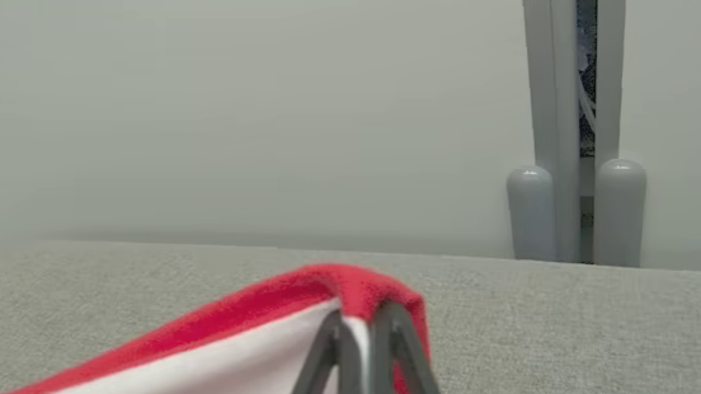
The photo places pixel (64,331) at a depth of 313 millimetres.
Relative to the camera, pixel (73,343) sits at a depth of 304 millimetres.
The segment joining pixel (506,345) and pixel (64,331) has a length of 216 millimetres.
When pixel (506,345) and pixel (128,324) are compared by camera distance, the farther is pixel (128,324).
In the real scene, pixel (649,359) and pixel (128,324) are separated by 236 millimetres, point to point.
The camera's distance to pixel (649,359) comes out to 239 millimetres.
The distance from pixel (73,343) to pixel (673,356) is 269 millimetres.
